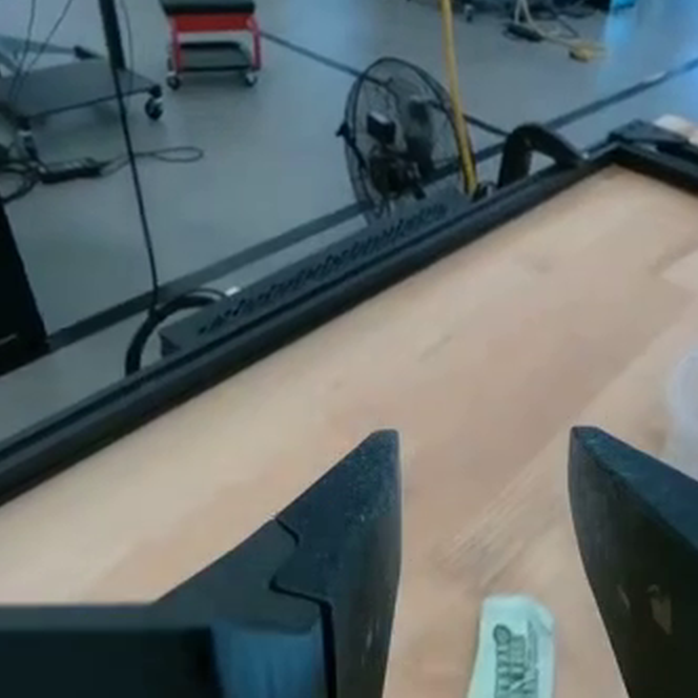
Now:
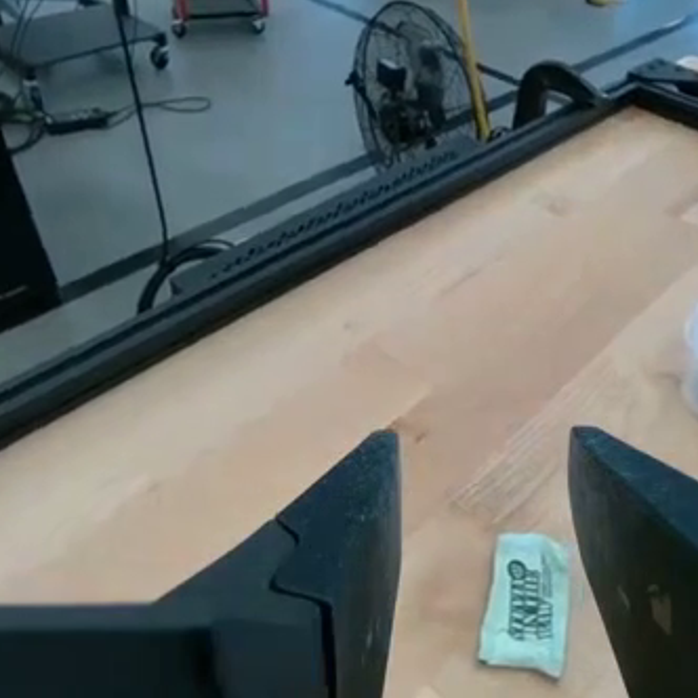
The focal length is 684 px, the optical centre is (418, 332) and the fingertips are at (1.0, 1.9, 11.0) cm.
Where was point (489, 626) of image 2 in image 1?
[474, 693]
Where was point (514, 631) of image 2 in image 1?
out of view
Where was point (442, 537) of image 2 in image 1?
[428, 598]
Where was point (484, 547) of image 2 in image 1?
[470, 611]
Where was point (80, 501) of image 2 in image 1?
[65, 567]
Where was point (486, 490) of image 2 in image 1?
[472, 552]
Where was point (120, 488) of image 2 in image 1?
[106, 552]
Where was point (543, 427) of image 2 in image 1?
[527, 487]
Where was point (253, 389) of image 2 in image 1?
[241, 450]
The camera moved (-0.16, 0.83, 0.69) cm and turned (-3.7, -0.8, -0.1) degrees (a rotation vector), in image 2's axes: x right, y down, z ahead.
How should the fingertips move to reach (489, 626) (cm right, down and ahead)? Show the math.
Same point in image 1: (474, 693)
Lens distortion: small
Without the rotation = (474, 693) rotated by (3.7, 0.8, 0.1) degrees = (481, 639)
Shift in y = 639 − 626 = 13 px
Pixels from centre = 639 − 332 = 307 px
Depth = (focal length × move down − pixels from centre × move ahead) / shift = (684 × 0.83 − 307 × 0.69) / 13 = (567.72 − 211.83) / 13 = 355.89 / 13 = 27.4 cm
Right of the camera = (x − centre x) × depth / focal length = (489 − 418) × 27.4 / 684 = 2.8 cm
Down from the camera = (y − centre y) × depth / focal length = (626 − 332) × 27.4 / 684 = 11.8 cm
Offset = (right, down, depth) − fingertips = (2.8, 11.8, 27.4) − (1.0, 1.9, 11.0) = (1.8, 9.9, 16.4) cm
Would the fingertips close on that exact spot? no
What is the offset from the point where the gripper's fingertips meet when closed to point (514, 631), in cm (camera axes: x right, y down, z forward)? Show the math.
Same point in image 1: out of view, so can't triangulate
Estimated depth ≈ 26.6 cm
Right of the camera = (x − centre x) × depth / focal length = (514 − 418) × 26.6 / 684 = 3.7 cm
Down from the camera = (y − centre y) × depth / focal length = (631 − 332) × 26.6 / 684 = 11.6 cm
Offset = (right, down, depth) − fingertips = (3.7, 11.6, 26.6) − (1.0, 1.9, 11.0) = (2.7, 9.7, 15.6) cm
Would the fingertips close on that exact spot? no
